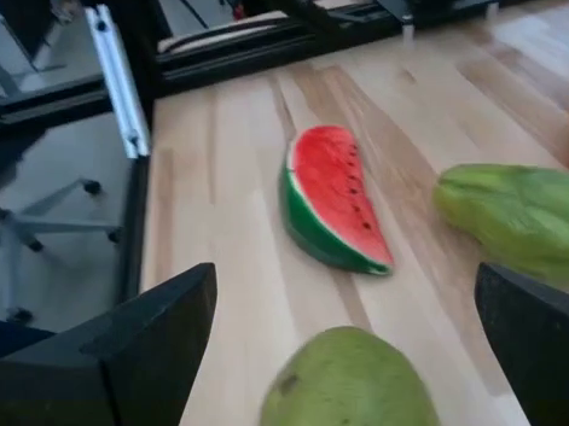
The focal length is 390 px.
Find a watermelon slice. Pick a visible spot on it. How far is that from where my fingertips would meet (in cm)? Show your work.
Where the fingertips would meet: pixel (346, 279), depth: about 10.9 cm
Watermelon slice: pixel (331, 222), depth: about 24.9 cm
Forward = object depth - fingertip depth = 24.9 - 10.9 = 14.0 cm
Right of the fingertips: about 0.4 cm
Down from the fingertips: about -1.2 cm
Straight-line distance = sqrt(forward^2 + right^2 + down^2) = sqrt(14.0^2 + 0.4^2 + (-1.2)^2) = 14.1 cm
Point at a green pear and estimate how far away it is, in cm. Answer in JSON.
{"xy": [347, 385], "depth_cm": 13.6}
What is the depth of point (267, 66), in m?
0.47
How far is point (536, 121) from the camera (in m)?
0.33
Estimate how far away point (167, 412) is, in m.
0.08
